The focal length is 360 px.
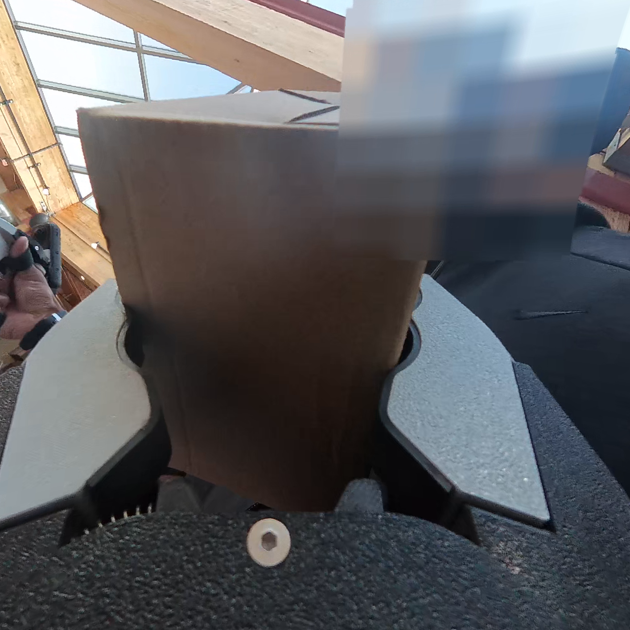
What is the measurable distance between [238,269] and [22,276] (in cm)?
56.4

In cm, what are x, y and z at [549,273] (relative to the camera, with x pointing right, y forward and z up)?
(19.1, 32.7, 3.7)

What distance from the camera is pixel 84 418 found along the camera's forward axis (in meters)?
0.067

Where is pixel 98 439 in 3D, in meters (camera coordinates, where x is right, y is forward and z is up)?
(-0.041, 0.064, -0.023)

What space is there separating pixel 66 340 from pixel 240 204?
56 mm

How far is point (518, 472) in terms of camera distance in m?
0.069

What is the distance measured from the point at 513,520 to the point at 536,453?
0.60 inches

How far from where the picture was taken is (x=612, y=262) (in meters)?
0.318

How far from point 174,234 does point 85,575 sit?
0.069m

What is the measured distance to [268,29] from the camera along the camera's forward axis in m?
1.994

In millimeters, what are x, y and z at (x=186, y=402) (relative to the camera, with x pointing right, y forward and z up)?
(-45, 119, -29)

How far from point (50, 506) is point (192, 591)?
0.029 m

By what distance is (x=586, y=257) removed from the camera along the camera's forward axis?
33.2cm

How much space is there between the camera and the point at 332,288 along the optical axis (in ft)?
0.285

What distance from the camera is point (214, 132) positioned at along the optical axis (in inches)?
2.89

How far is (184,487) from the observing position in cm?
6.0

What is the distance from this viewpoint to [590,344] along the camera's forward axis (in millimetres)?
269

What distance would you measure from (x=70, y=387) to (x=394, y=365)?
0.078 metres
